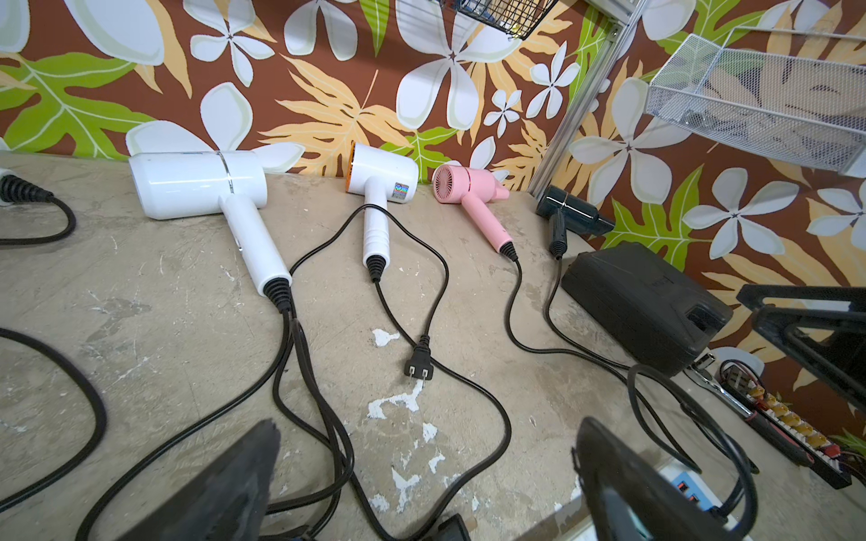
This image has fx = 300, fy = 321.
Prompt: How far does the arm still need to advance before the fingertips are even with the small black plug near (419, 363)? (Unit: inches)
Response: ~6.2 inches.

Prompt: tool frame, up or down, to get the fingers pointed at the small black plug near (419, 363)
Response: Down.

